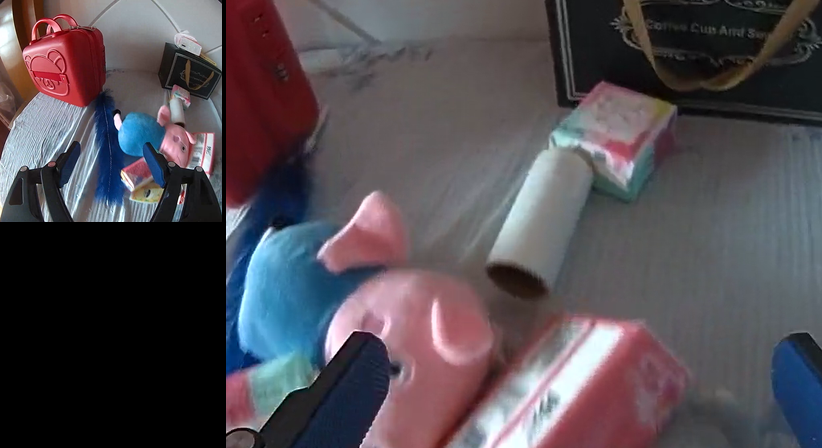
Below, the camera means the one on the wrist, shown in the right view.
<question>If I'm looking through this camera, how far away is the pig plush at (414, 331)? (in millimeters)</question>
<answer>226 millimeters.</answer>
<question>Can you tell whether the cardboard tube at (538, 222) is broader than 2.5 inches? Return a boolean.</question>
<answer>False</answer>
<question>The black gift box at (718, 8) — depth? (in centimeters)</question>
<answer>33.8 centimeters.</answer>
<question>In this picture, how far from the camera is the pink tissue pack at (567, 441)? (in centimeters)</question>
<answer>18.0 centimeters.</answer>
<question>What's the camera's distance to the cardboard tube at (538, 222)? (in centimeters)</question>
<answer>31.6 centimeters.</answer>
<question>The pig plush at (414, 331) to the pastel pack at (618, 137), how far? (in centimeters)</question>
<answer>19.5 centimeters.</answer>
